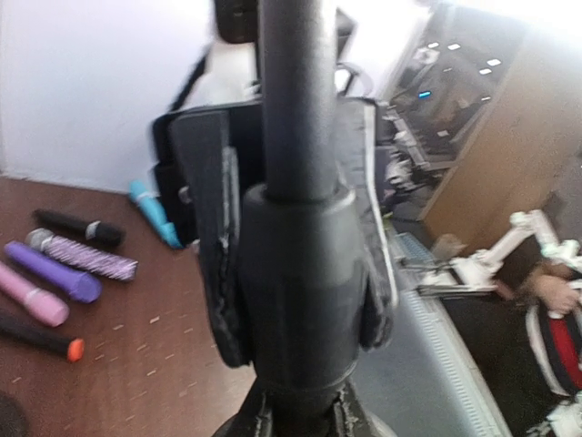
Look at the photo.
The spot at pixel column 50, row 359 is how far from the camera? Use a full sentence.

From the lens, the spot at pixel column 50, row 359 is about 34.3 cm away.

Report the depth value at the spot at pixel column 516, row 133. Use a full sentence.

The depth of the spot at pixel column 516, row 133 is 224.6 cm.

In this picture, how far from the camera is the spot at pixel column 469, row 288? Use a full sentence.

The distance from the camera to the spot at pixel column 469, row 288 is 93.1 cm.

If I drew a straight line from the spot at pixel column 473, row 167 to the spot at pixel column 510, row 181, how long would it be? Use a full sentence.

The distance from the spot at pixel column 473, row 167 to the spot at pixel column 510, row 181 is 46.8 cm.

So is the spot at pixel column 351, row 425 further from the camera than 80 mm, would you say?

no

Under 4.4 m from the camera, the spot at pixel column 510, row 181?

yes

